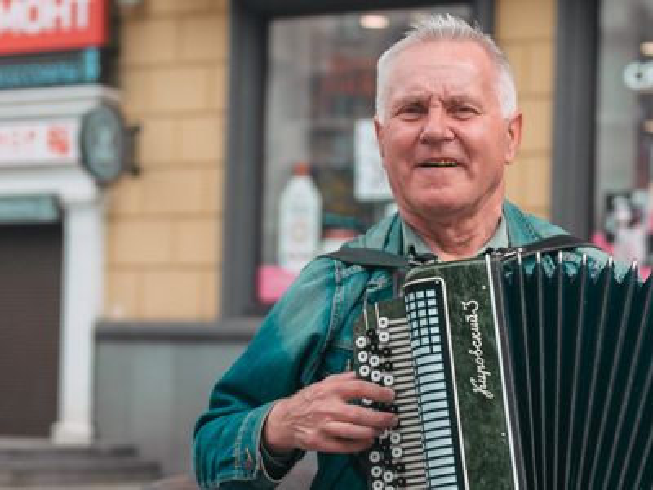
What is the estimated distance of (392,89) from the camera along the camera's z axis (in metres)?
3.01

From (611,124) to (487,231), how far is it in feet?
30.2

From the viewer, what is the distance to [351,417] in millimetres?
2707

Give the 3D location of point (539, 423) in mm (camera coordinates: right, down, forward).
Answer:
(320, 268, 2718)

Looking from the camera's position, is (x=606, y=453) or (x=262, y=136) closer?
(x=606, y=453)

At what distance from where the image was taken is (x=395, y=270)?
9.71 feet

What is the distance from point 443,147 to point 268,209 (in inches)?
418

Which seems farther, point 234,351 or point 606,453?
point 234,351

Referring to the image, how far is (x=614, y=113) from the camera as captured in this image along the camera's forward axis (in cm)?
1214

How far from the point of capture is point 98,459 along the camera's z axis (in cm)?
1313

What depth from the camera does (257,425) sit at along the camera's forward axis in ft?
9.79

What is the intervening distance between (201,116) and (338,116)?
105cm

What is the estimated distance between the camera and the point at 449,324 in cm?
270

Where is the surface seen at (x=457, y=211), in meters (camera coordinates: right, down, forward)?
(0.22, -0.06, 3.02)

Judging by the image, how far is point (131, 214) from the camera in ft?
45.2

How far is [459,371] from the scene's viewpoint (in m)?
2.69

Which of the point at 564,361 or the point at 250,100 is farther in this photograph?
the point at 250,100

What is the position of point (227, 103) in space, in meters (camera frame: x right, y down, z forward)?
(-0.73, -1.04, 13.45)

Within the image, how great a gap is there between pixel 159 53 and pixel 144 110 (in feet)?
1.46

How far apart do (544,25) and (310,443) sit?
384 inches

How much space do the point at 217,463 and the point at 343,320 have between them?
12.7 inches
